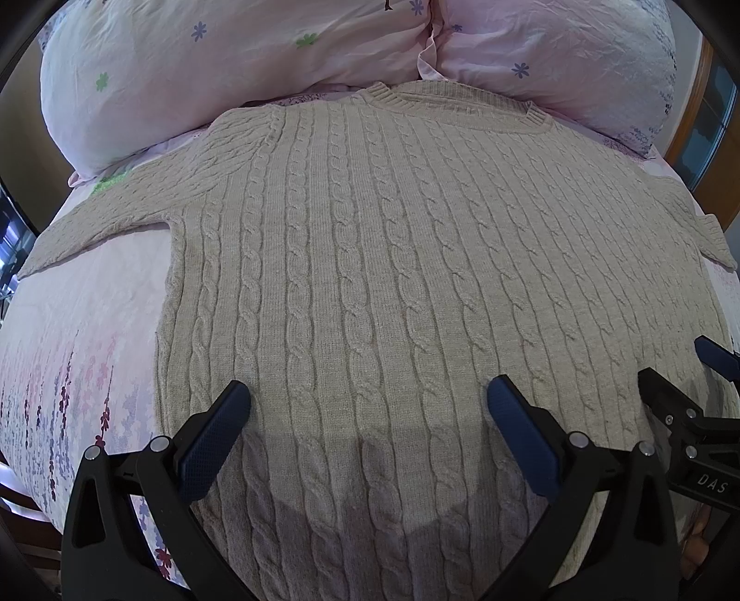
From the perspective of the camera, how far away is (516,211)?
164 mm

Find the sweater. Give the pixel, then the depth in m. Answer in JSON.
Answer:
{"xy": [393, 259], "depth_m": 0.145}

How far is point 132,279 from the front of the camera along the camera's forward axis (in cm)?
15.0

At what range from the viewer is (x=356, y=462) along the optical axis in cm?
9.9

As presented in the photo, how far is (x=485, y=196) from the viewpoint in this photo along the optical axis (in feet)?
0.56

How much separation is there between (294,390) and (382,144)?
0.19 meters

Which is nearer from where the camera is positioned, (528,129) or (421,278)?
(421,278)

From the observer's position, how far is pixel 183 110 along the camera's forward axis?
229mm

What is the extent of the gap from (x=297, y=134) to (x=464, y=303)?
198 mm

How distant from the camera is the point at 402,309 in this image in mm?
131

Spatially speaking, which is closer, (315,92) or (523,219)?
(523,219)

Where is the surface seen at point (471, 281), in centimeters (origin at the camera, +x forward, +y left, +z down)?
(13.8, -5.1, -1.0)

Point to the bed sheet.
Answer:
[83,333]

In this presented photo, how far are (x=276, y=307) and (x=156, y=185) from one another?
8.06 inches

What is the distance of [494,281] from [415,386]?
69 millimetres

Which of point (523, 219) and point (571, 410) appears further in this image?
point (523, 219)

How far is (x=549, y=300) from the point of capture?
132mm

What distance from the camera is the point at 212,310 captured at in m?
0.13

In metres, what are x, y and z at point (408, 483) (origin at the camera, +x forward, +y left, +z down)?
(0.094, -0.015, 0.070)
